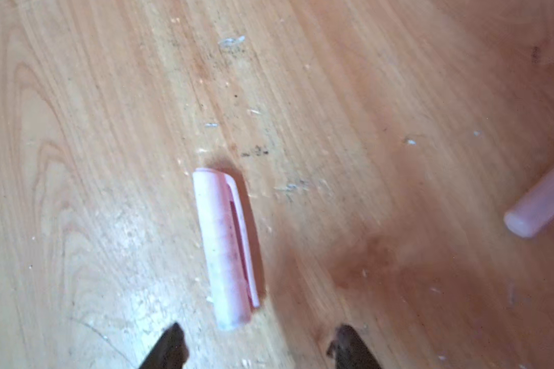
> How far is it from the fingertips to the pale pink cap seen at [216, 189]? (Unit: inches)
approximately 2.3 in
